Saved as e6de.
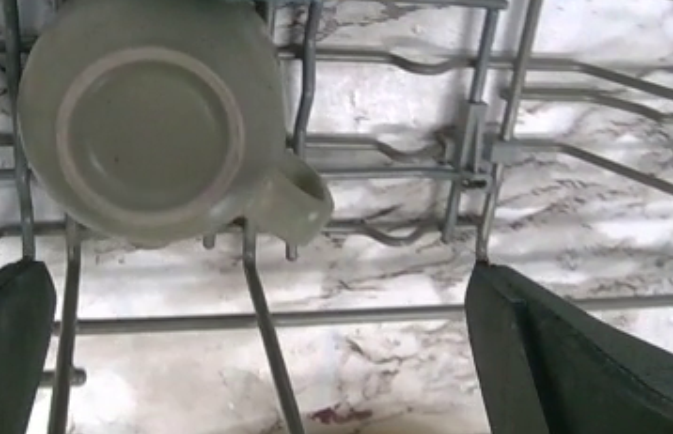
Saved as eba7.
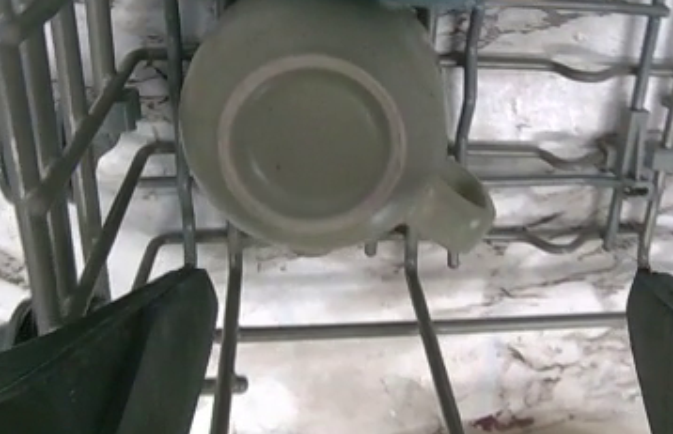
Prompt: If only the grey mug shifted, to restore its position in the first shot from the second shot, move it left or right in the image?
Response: left

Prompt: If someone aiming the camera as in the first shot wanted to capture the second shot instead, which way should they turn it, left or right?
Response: left

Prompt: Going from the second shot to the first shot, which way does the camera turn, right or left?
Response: right

